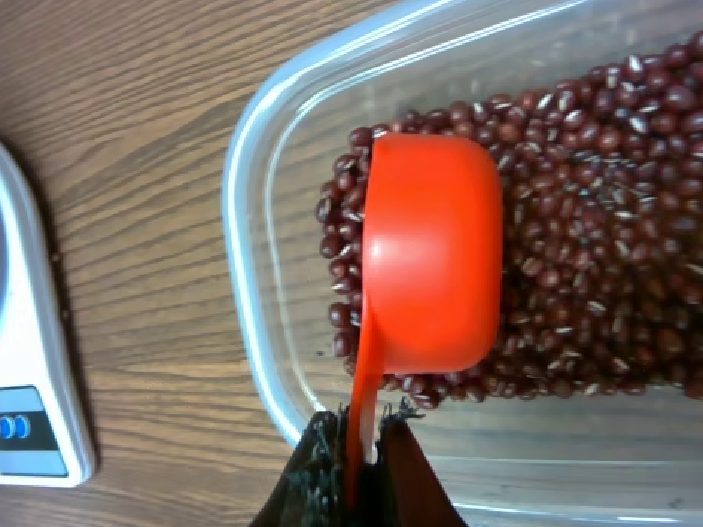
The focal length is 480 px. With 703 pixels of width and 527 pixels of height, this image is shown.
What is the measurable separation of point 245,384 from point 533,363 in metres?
0.140

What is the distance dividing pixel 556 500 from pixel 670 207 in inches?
4.39

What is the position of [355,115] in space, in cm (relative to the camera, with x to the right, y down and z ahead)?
(0.1, -4.4, 14.4)

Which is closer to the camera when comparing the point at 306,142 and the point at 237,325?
the point at 306,142

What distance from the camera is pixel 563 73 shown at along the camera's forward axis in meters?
0.135

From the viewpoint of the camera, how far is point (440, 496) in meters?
0.062

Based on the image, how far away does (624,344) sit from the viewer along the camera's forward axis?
5.08 inches

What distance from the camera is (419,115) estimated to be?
0.483 feet

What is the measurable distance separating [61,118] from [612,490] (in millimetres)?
311

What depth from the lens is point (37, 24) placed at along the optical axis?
0.880ft

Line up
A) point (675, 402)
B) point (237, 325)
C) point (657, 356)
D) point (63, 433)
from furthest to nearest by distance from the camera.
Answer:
point (63, 433) → point (237, 325) → point (675, 402) → point (657, 356)

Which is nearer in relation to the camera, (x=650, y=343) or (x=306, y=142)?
(x=650, y=343)

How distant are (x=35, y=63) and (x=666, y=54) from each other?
0.303 metres

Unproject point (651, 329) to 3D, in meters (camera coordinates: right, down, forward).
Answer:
(0.081, 0.018, 0.126)

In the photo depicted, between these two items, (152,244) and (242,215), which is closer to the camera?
(242,215)

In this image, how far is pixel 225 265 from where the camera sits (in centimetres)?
22.7

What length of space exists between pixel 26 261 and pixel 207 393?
4.77 inches

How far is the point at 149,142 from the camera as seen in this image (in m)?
0.241

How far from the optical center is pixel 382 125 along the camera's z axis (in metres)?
0.148

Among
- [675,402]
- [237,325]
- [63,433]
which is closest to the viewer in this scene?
[675,402]

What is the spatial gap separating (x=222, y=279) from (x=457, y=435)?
0.125m

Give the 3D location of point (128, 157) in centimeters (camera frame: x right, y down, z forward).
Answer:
(-11.2, -5.4, 24.8)

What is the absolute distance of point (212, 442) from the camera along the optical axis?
242 millimetres
